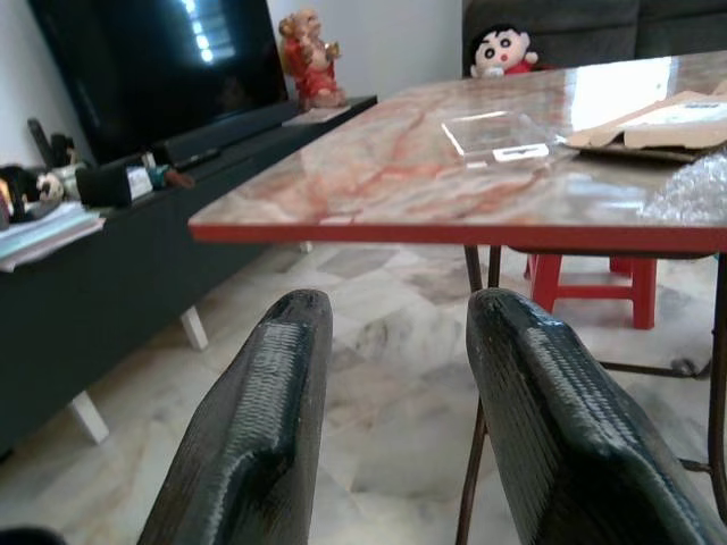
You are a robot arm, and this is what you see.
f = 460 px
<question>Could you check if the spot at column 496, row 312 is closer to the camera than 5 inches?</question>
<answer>yes</answer>
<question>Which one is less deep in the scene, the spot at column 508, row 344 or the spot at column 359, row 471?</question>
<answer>spot at column 508, row 344</answer>
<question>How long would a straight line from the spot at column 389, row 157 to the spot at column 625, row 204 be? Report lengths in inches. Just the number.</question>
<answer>11.3</answer>
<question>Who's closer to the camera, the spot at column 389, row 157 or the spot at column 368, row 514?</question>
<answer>spot at column 389, row 157</answer>
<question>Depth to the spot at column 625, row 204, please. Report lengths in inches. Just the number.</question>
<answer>12.8</answer>
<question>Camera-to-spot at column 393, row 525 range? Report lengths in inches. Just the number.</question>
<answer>35.1</answer>
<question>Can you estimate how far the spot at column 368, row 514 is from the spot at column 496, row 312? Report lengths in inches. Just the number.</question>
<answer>38.0</answer>
